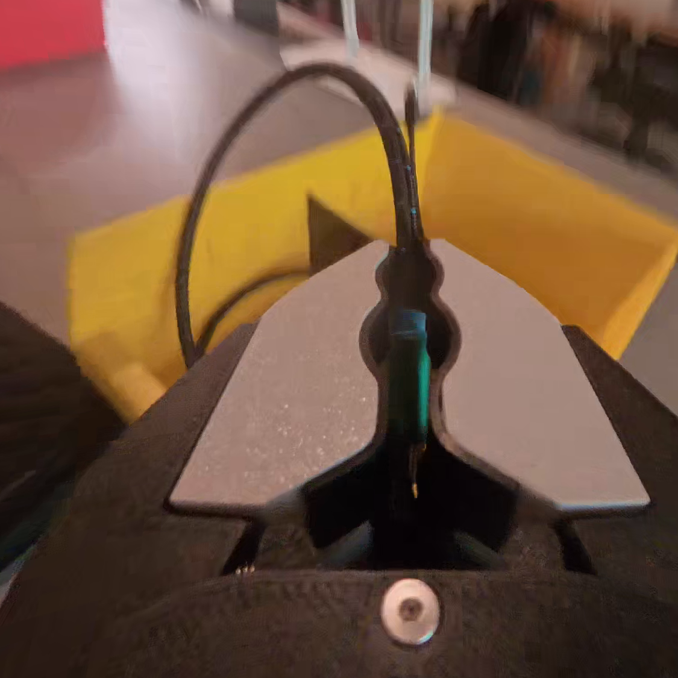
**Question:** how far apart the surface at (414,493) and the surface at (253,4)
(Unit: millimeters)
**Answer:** 892 millimeters

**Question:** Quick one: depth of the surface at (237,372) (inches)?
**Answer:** 3.5 inches

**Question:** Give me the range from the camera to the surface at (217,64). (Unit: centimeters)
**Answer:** 63.5 centimeters

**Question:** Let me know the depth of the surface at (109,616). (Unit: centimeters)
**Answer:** 6.1 centimeters

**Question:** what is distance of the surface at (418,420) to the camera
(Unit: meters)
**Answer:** 0.113 meters

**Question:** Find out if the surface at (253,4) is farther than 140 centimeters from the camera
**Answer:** no

